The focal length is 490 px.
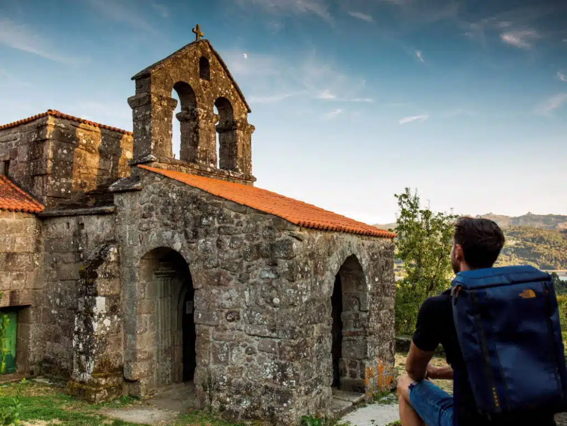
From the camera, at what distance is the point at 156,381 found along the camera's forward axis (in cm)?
845

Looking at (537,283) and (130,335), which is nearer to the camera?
(537,283)

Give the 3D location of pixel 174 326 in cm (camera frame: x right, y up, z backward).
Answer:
(-197, -206, -881)

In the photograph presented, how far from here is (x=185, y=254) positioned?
7383 millimetres

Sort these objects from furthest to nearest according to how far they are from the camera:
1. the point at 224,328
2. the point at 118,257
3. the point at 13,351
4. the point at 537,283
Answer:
the point at 13,351 → the point at 118,257 → the point at 224,328 → the point at 537,283

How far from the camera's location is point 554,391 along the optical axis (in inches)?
80.1

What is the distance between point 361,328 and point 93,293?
4624 mm

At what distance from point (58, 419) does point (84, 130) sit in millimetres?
6157

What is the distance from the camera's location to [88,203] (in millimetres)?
10375

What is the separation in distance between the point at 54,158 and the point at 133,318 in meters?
4.15

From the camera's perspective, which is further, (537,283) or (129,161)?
(129,161)

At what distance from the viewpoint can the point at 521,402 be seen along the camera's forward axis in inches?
79.7

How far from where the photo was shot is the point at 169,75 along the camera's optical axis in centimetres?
883

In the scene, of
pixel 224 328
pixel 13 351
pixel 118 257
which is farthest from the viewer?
pixel 13 351

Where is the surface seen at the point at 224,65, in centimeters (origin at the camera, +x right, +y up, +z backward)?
(-122, 305, -1010)

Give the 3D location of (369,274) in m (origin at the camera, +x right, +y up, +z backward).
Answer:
(1.56, -1.11, -8.80)

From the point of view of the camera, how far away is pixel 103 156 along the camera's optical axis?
36.2ft

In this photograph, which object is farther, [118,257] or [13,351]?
[13,351]

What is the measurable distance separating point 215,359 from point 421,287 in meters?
10.2

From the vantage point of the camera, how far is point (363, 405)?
27.0 feet

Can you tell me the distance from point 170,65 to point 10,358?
6.49 metres

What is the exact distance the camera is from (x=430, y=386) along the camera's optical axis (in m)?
2.73

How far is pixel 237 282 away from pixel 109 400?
3.09m
